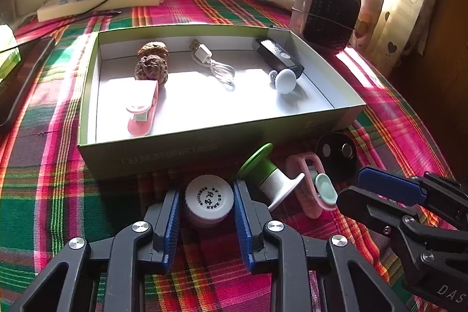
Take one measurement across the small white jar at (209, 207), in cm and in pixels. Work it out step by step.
True span ≈ 2.9 cm
Edges: (209, 174), (209, 226)
Apparent span = 226 - 174 = 52 px
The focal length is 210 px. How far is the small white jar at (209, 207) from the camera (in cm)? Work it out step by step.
Depth = focal length * true span / apparent span = 210 * 2.9 / 52 = 11.7 cm
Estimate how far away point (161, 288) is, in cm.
9.1
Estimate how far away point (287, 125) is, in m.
0.143
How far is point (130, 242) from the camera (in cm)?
6.9
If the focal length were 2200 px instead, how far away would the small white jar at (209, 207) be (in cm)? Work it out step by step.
Depth = focal length * true span / apparent span = 2200 * 2.9 / 52 = 122.7 cm
